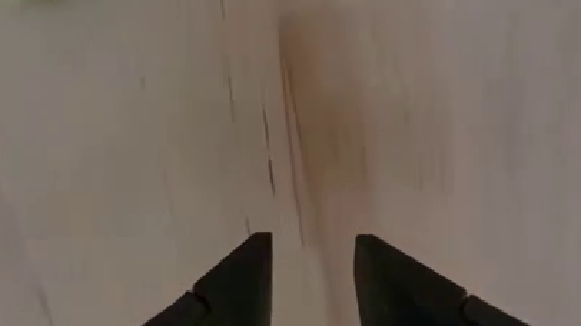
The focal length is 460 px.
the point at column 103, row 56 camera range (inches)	5
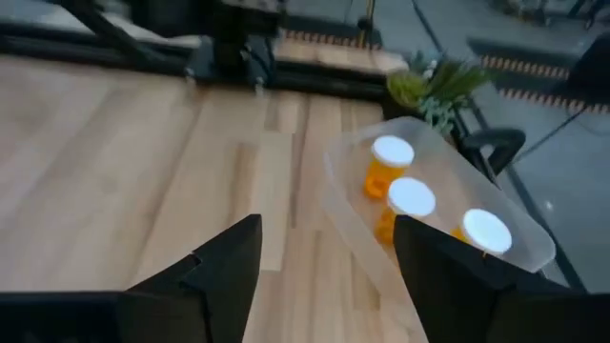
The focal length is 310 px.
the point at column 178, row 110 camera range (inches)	17
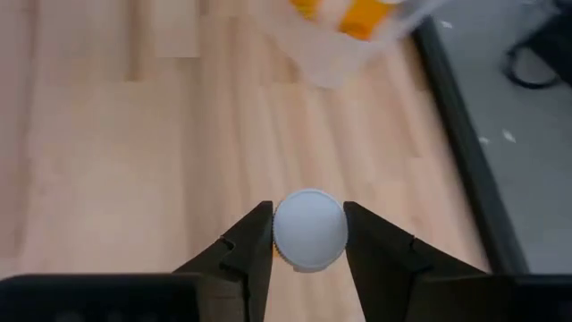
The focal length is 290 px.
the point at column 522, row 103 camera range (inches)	59
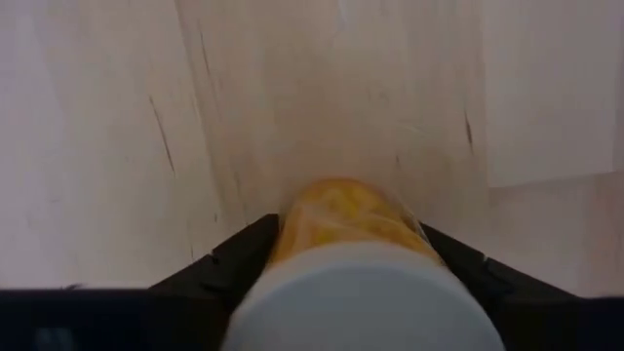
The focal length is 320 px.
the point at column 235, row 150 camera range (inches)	4
